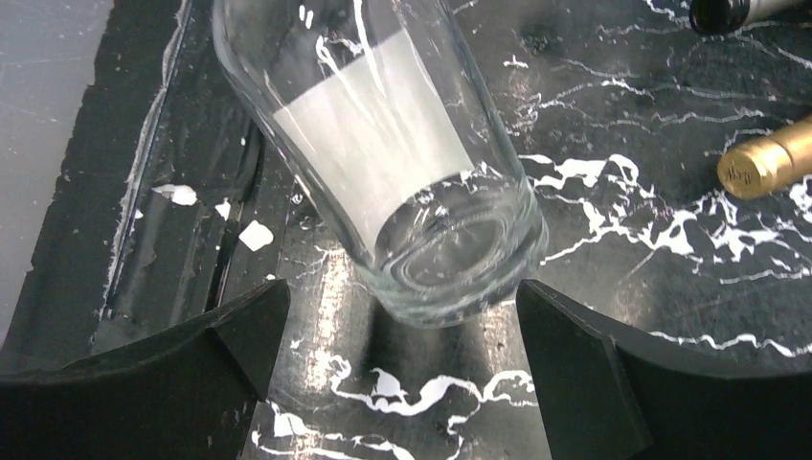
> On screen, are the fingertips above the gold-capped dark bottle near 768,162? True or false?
False
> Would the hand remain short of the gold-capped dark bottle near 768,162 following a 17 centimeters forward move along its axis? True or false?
False
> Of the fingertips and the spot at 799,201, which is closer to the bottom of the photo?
The fingertips
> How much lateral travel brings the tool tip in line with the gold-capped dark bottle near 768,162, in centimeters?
18.3 centimeters to the right
